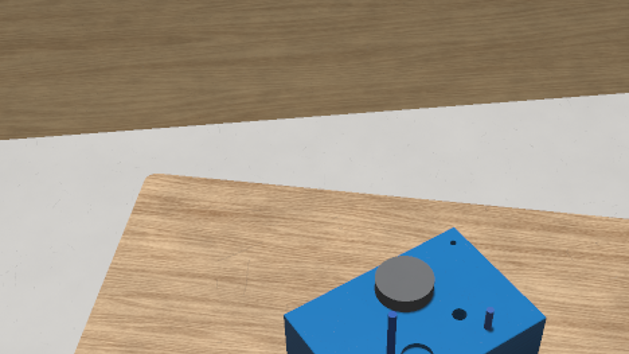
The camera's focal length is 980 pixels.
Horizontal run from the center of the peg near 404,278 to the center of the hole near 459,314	4.4 centimeters
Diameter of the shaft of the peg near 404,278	4.2 centimeters
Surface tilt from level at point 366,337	0 degrees
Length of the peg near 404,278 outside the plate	1.2 centimeters
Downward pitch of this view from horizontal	44 degrees
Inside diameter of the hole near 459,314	1.0 centimeters
